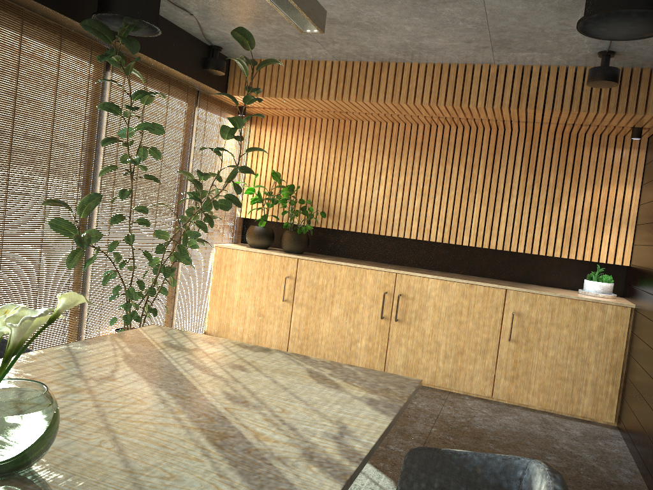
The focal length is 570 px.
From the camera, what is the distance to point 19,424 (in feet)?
5.09

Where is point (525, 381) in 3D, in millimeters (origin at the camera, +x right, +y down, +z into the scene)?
(2140, 1469, 6073)

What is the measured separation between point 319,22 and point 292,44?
8.42 ft

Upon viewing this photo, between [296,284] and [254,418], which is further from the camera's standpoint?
[296,284]

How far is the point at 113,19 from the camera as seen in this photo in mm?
4207

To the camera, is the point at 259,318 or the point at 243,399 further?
the point at 259,318

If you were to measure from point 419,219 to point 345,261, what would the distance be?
3.49 ft

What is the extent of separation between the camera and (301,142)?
298 inches

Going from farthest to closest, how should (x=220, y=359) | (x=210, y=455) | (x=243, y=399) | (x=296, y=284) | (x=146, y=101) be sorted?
(x=296, y=284) → (x=146, y=101) → (x=220, y=359) → (x=243, y=399) → (x=210, y=455)

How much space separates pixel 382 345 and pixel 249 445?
4674 mm

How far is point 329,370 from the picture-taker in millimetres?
3169

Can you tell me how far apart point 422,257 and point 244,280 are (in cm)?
229

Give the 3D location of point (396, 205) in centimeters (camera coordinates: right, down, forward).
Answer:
(88, -50, 714)

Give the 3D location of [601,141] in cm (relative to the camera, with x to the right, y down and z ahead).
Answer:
(310, -116, 636)

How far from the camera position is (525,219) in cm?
664

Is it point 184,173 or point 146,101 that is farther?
point 184,173

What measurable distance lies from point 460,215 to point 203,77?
3.40 metres

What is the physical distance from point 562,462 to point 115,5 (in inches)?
198

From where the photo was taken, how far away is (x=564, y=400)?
19.5 ft

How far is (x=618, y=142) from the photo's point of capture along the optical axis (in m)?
6.31

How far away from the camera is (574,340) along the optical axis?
5912 mm

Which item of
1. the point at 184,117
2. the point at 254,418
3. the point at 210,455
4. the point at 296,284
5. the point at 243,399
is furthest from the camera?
the point at 296,284

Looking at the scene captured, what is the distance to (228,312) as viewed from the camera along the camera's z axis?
726cm
